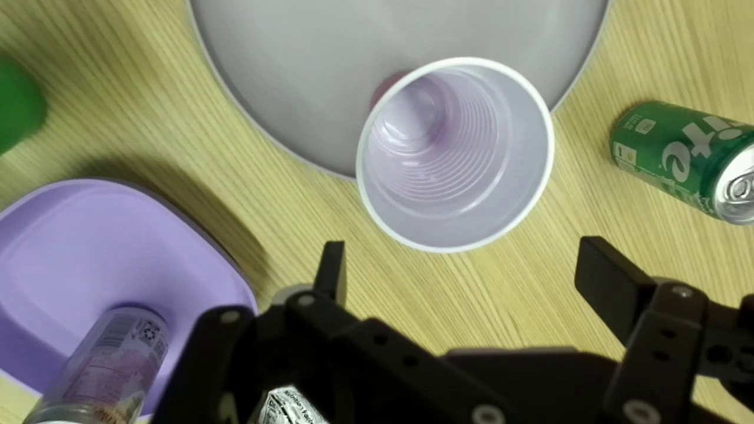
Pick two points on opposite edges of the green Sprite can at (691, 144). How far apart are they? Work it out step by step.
Physical size ≈ 5.7 cm
Endpoints: (677, 198), (700, 112)
Size in the image = √((700 - 677)² + (198 - 112)²) = 89 px
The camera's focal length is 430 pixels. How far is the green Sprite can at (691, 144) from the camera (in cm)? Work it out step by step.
Distance = focal length × physical size / size in the image = 430 × 5.7 / 89 = 27.5 cm
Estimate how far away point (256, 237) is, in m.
0.330
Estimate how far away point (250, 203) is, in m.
0.319
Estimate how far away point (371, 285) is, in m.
0.362
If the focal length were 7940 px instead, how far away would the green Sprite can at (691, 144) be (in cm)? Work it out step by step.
Distance = focal length × physical size / size in the image = 7940 × 5.7 / 89 = 508.5 cm
